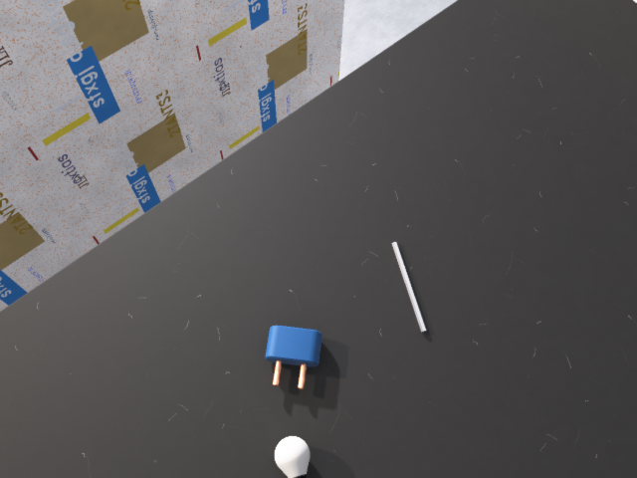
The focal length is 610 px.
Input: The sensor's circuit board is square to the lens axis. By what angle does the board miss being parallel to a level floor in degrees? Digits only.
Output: 25
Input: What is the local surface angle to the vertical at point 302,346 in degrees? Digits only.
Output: 90
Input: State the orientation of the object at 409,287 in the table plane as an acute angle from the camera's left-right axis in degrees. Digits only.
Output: 76
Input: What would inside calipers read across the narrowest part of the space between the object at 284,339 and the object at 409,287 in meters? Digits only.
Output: 0.077
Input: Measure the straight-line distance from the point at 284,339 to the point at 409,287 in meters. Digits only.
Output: 0.111
